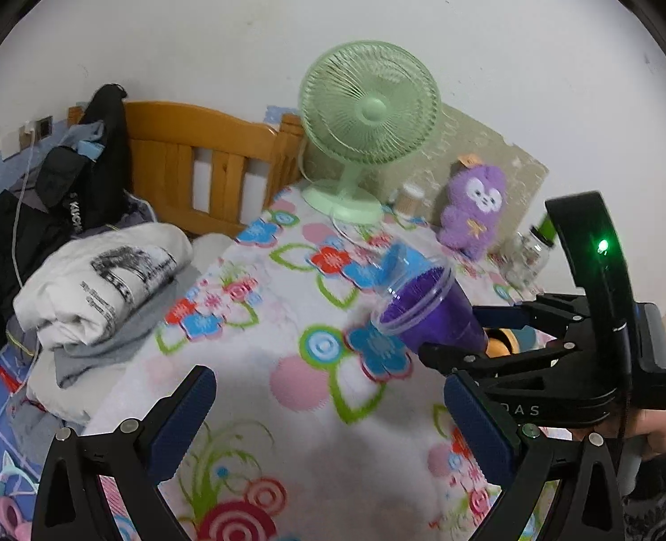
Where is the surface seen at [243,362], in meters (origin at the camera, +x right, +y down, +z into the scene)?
(-0.081, 0.082, 0.229)

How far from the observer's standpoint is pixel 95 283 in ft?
0.95

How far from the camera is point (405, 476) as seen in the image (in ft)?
0.59

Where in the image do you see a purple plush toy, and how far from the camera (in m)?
(473, 210), 0.515 m

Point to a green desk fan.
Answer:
(366, 125)

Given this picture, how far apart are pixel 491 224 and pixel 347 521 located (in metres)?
0.58

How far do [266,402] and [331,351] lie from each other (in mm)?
88

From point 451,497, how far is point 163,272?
0.53m

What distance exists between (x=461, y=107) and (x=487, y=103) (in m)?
0.07

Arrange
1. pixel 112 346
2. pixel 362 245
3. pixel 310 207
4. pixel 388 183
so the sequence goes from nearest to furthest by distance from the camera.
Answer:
pixel 112 346 < pixel 362 245 < pixel 310 207 < pixel 388 183

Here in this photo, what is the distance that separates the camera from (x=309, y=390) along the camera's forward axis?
227 millimetres

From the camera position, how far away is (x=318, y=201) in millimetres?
513

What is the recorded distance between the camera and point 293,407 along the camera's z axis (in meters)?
0.21

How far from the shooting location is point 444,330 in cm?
17.6

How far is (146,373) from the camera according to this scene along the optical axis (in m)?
0.18

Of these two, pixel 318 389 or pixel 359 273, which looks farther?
pixel 359 273

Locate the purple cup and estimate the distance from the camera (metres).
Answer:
[424, 308], 0.177 metres

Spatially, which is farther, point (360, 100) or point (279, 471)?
point (360, 100)

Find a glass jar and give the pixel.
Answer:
[527,255]

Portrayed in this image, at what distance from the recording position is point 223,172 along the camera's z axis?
2.068 ft

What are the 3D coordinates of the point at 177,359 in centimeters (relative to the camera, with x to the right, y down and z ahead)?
(-13.8, 7.8, 20.6)
